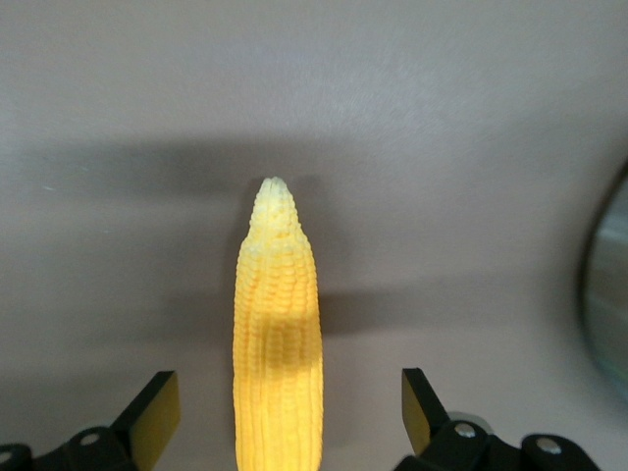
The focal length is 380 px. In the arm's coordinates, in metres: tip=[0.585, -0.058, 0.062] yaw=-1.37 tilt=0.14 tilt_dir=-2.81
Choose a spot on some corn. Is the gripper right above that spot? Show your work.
Corn: at (278, 343)
Going straight down, the gripper lands at: (292, 353)
Error right in the image ≈ -0.007 m
Error up in the image ≈ 0.006 m
Image right, in the arm's axes = (cos(yaw), sin(yaw)) = (cos(-1.37), sin(-1.37)) = (0.199, -0.980)
Image up, in the arm's axes = (-sin(yaw), cos(yaw)) = (0.980, 0.199)
Move = error right × image right + error up × image up = -0.007 × (0.199, -0.980) + 0.006 × (0.980, 0.199) = (0.004, 0.008) m
Target = tip + move = (0.585, -0.058) + (0.004, 0.008) = (0.589, -0.050) m
Distance to move = √(0.004² + 0.008²) = 0.009 m
Lined up (within 0.02 m)? 0.009 < 0.02, so yes
